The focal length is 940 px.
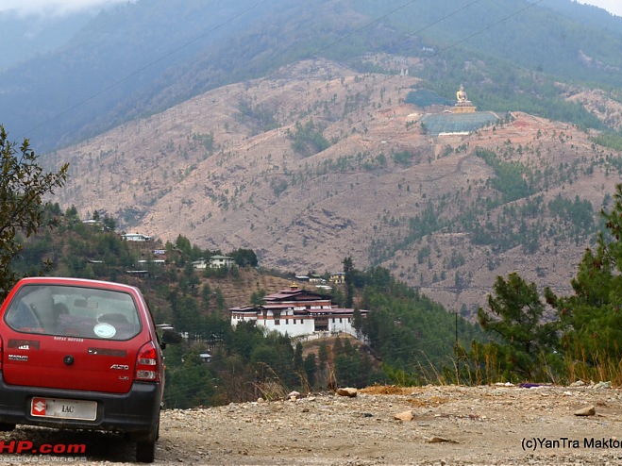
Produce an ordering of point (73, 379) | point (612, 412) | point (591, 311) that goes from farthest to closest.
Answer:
point (591, 311) → point (612, 412) → point (73, 379)

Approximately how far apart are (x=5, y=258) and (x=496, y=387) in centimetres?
660

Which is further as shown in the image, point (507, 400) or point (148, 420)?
point (507, 400)

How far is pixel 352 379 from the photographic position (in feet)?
190

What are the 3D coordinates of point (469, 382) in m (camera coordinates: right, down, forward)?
(2.29, 2.16, 13.66)

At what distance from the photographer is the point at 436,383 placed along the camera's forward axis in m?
14.5

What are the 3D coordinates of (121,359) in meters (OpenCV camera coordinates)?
(-1.47, 0.98, 7.25)

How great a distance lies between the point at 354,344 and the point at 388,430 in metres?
69.5

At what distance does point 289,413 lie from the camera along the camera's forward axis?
1047cm

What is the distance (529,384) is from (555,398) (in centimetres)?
158

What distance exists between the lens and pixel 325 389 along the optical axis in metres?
13.3

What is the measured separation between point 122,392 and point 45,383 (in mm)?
580

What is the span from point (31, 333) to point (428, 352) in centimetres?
7217

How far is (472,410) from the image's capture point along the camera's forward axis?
10762 millimetres

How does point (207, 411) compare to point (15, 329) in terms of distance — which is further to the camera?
point (207, 411)

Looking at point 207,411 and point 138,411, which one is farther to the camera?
point 207,411

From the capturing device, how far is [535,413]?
34.6ft

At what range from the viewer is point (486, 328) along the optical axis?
2315 centimetres

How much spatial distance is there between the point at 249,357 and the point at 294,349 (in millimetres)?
6861

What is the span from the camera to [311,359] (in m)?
65.7

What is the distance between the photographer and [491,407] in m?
10.9

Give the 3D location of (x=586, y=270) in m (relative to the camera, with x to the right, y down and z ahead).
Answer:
(6.93, 0.94, 23.84)

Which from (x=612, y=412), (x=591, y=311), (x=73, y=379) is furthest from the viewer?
(x=591, y=311)
